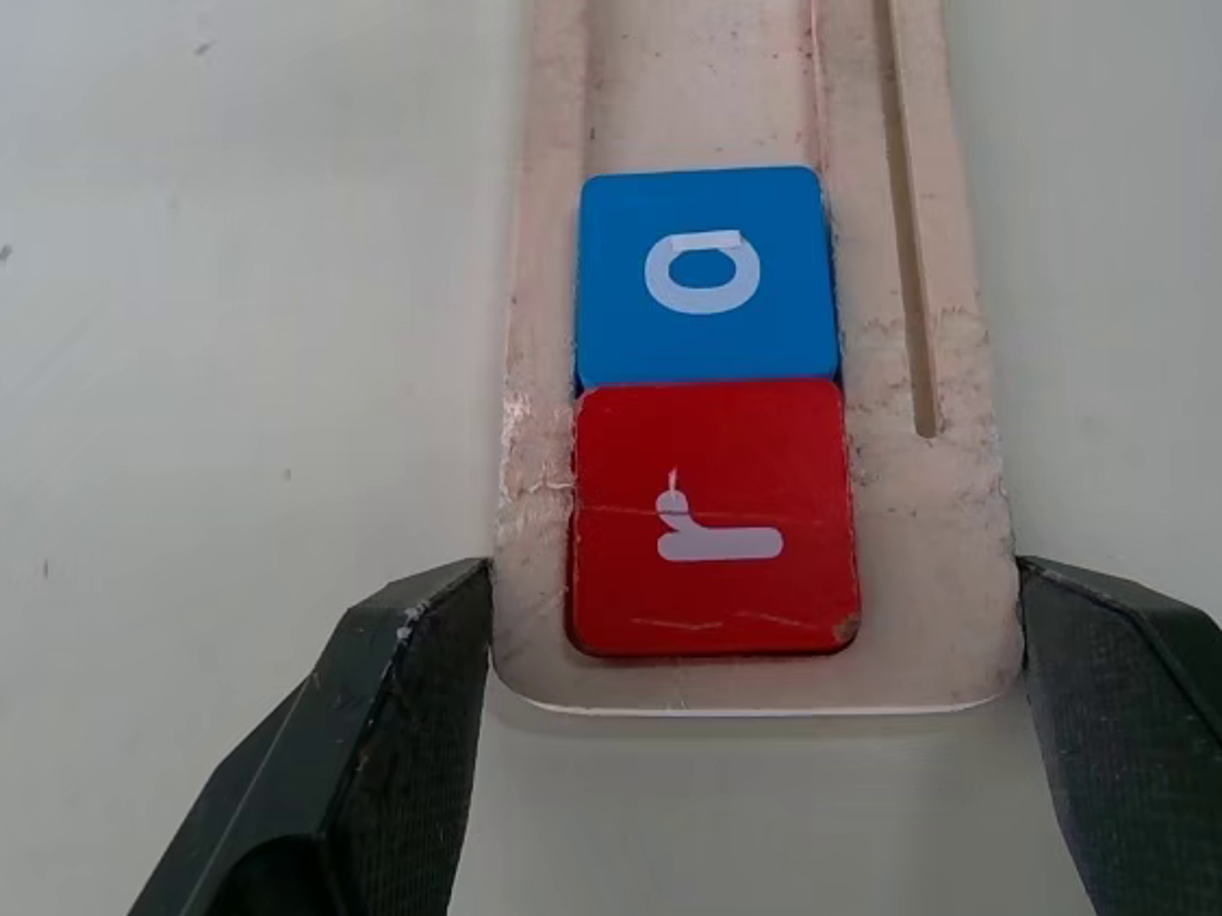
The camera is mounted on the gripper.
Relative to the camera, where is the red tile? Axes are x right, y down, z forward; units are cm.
0.4, 0.2, 9.2
